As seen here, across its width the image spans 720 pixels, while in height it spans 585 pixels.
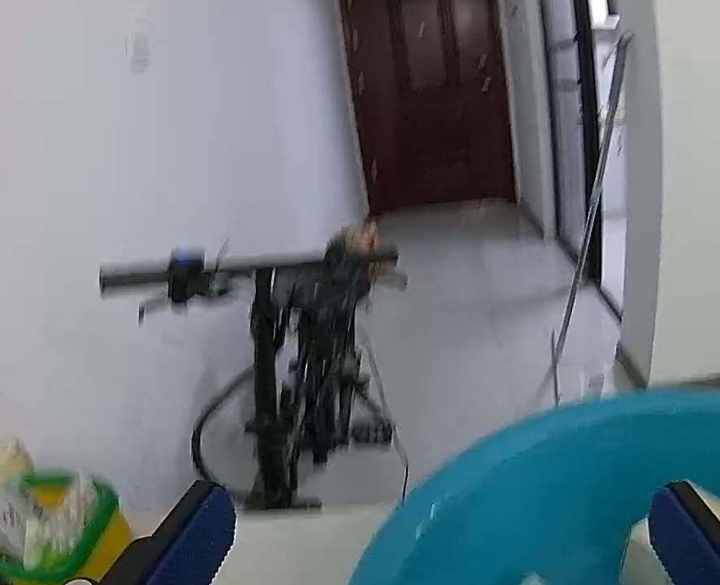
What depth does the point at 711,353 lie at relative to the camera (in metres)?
1.35

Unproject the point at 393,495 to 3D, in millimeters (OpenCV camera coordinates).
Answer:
(84, 569, 1333)

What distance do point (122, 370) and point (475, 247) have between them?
256.6cm

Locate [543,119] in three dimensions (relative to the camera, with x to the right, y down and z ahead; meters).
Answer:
(1.084, -1.090, 2.815)

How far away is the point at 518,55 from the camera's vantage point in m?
3.09

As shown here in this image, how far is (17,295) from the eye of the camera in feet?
2.15

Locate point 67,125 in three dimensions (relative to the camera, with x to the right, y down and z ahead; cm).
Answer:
(-55.4, -31.5, 78.5)

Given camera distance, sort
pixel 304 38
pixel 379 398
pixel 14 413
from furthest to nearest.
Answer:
pixel 304 38
pixel 379 398
pixel 14 413

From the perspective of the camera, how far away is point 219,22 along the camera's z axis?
4.721ft

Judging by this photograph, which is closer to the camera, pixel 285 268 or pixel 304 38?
pixel 285 268

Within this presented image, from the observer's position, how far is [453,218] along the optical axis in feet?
12.47

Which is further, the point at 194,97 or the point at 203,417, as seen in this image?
the point at 194,97

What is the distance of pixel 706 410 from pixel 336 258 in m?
0.60

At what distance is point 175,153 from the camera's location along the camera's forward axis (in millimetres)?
1199

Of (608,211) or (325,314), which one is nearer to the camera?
(325,314)

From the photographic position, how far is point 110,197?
92.6 centimetres

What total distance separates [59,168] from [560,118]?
8.376ft

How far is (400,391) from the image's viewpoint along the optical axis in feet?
5.98

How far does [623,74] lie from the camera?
48.76 inches

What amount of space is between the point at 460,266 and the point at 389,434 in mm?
1836

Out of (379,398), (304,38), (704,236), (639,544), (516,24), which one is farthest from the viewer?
(516,24)

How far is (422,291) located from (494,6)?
2388 mm

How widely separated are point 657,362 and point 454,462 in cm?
144.2
